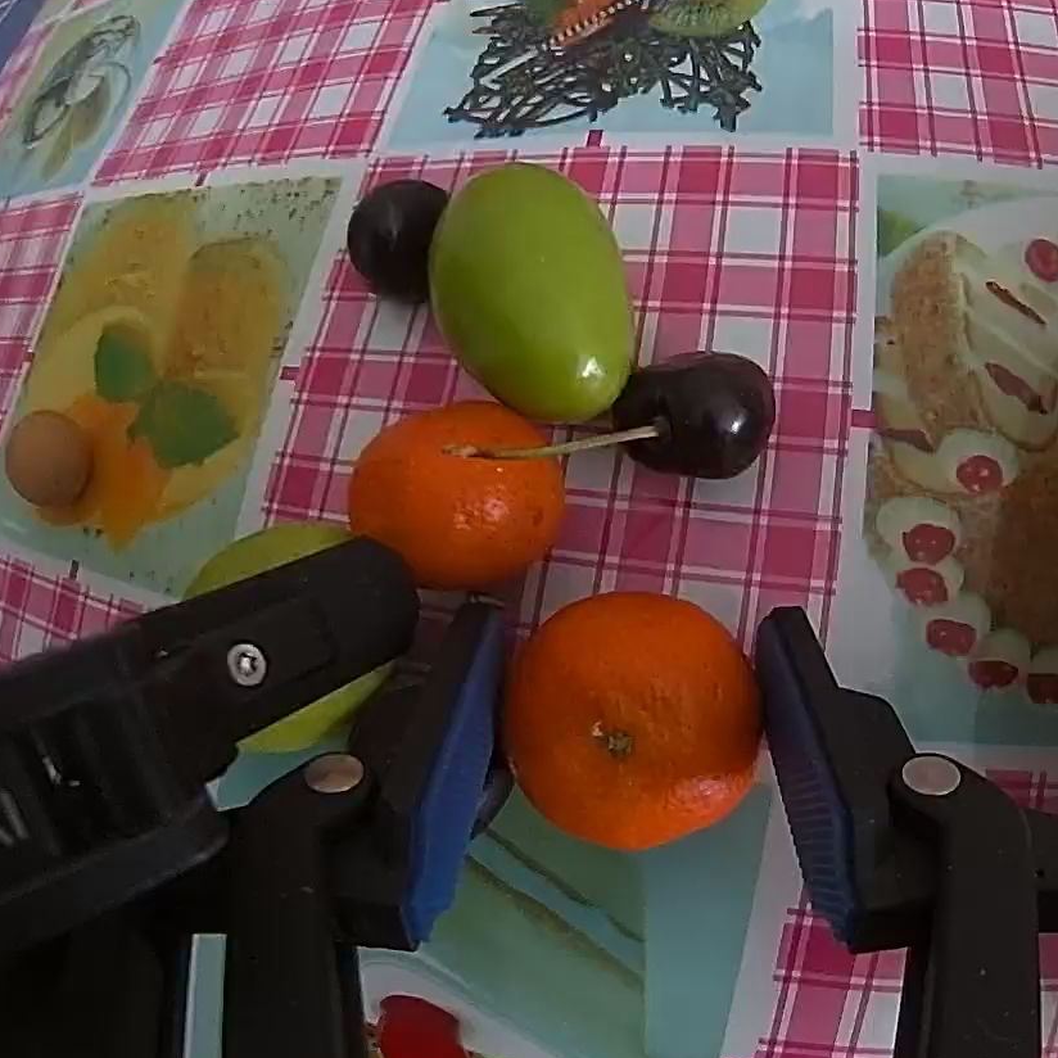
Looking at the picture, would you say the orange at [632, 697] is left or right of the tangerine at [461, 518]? right
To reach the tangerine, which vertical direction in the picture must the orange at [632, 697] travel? up
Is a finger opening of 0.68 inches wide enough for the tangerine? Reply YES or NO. NO
